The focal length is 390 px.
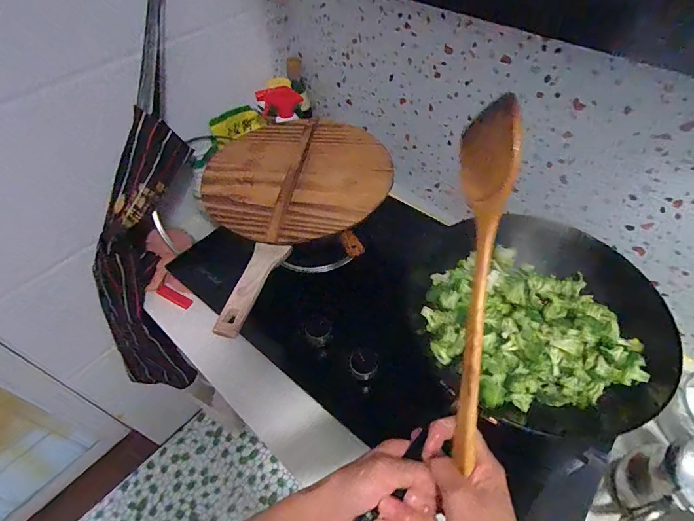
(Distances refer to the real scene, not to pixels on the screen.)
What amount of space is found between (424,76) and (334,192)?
32.9 centimetres

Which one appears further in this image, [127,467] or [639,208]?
[127,467]

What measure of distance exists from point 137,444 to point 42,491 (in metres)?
0.302

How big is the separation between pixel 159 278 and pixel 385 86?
2.072ft

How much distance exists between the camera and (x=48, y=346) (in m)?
1.072

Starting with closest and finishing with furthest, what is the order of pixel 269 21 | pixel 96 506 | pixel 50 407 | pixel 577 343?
pixel 577 343 → pixel 269 21 → pixel 50 407 → pixel 96 506

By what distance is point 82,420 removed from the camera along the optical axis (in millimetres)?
1277

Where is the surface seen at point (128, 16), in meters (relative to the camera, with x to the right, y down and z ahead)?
(-0.447, -0.501, 0.806)

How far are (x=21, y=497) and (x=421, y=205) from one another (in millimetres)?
1574

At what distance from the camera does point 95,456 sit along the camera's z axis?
1.430m

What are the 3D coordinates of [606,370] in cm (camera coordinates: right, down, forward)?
(29.5, 12.5, 44.7)

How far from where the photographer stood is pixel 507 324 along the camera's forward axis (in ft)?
1.669

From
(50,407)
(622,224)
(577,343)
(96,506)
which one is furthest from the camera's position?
(96,506)

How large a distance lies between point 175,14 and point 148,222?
1.276 feet

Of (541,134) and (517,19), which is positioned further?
(541,134)

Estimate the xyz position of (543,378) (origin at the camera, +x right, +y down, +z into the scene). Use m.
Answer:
(0.240, 0.145, 0.482)

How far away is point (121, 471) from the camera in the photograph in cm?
143.2

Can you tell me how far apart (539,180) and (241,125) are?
67.5 cm

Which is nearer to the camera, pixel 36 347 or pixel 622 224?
pixel 622 224

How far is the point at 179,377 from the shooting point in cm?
105.9

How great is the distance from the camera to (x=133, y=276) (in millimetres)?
815

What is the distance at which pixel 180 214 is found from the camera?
0.859 metres

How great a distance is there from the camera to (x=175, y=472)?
1.428m
